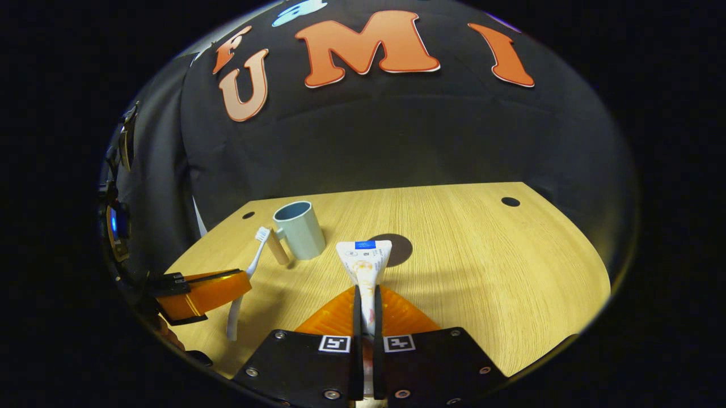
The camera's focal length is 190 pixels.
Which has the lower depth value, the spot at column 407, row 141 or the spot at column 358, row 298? The spot at column 358, row 298
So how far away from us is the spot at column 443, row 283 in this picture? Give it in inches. 8.7 inches
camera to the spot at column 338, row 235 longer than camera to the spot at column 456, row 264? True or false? True
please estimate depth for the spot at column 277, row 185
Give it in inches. 25.0 inches
